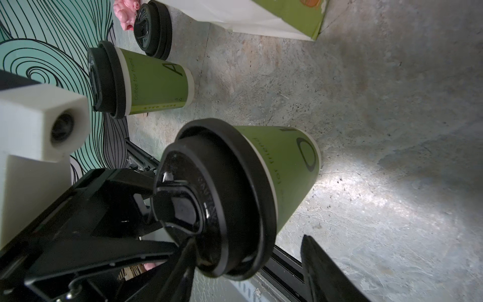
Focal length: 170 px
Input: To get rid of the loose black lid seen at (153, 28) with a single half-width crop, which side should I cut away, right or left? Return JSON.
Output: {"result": "left"}
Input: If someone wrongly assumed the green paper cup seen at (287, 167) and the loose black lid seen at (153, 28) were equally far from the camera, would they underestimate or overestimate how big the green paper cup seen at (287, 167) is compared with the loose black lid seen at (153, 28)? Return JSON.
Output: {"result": "overestimate"}
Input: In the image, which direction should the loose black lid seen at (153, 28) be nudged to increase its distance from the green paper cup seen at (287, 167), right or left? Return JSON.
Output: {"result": "left"}
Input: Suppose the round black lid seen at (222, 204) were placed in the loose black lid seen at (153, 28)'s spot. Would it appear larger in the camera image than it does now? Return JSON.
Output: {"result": "no"}
